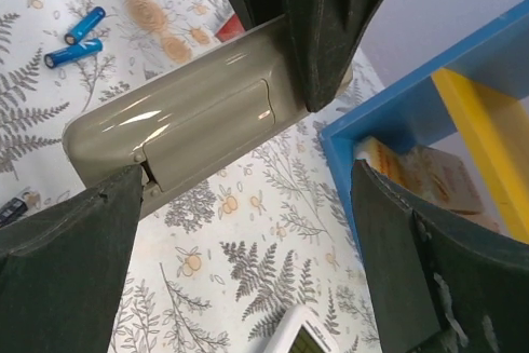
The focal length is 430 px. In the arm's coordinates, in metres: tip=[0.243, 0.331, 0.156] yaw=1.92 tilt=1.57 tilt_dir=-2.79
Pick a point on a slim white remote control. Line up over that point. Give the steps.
Slim white remote control: at (300, 347)
Where the gripper would land: (93, 281)
Error right in the image ≈ 0.139 m
Error up in the image ≈ -0.018 m
Image right, in the arm's axes = (cos(yaw), sin(yaw)) = (cos(1.92), sin(1.92)) = (-0.342, 0.940)
Image up, in the arm's axes = (-sin(yaw), cos(yaw)) = (-0.940, -0.342)
Move = error right × image right + error up × image up = 0.139 × (-0.342, 0.940) + (-0.018) × (-0.940, -0.342) = (-0.031, 0.137) m
Goal = tip + move = (0.243, 0.331) + (-0.031, 0.137) = (0.212, 0.468) m
Length of the move = √((-0.031)² + 0.137²) = 0.140 m
Lined up before the move (within 0.02 m)? 0.140 ≥ 0.02, so no
